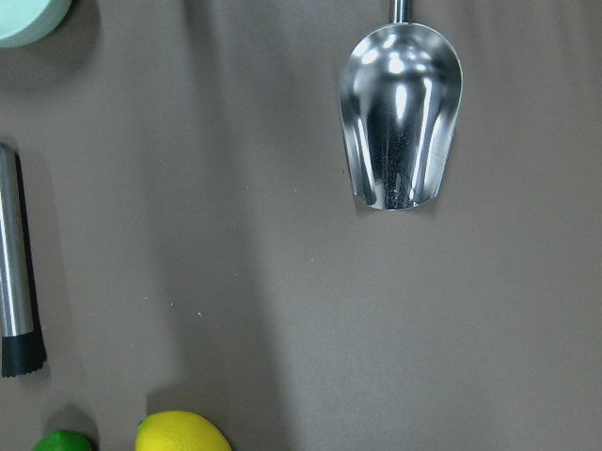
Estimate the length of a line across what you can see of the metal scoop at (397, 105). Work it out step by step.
Real size ≈ 9.3 cm
Edge pixels: (340, 105), (459, 105)
Apparent size = 459 − 340 = 119 px
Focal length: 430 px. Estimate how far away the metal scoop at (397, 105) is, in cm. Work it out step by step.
Distance = focal length × real size / apparent size = 430 × 9.3 / 119 = 33.6 cm
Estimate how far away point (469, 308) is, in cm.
38.0
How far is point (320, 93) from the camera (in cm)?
38.2
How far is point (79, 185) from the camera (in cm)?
39.6
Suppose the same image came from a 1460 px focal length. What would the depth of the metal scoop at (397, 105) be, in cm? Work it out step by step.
Distance = focal length × real size / apparent size = 1460 × 9.3 / 119 = 114.1 cm
